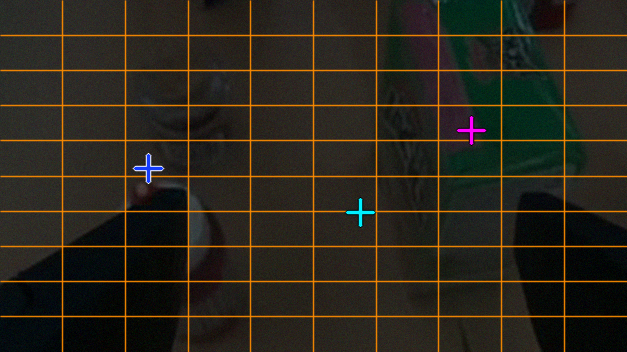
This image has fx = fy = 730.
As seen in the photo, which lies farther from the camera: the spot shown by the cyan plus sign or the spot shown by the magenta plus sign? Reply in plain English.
Seen from the camera, of the spot shown by the cyan plus sign and the spot shown by the magenta plus sign the further one is the spot shown by the cyan plus sign.
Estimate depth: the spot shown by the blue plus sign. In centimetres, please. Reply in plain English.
The distance between the lens and the spot shown by the blue plus sign is 33.8 cm.
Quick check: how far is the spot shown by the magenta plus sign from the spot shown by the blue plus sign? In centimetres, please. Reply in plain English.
The spot shown by the blue plus sign lies at a distance from the spot shown by the magenta plus sign of about 18.1 cm.
